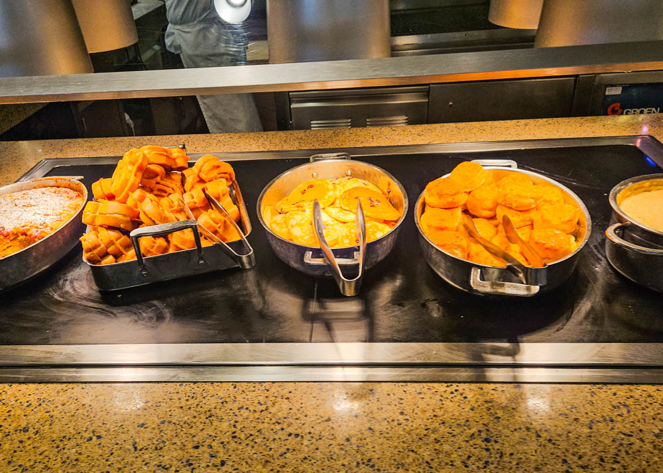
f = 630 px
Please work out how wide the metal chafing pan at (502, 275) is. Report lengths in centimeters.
Around 29.8 cm across.
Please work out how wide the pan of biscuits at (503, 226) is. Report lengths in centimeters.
Around 33.7 cm across.
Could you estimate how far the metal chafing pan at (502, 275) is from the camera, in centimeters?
About 109.5 cm.
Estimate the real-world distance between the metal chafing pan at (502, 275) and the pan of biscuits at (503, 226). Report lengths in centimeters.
About 13.4 cm, straight-line.
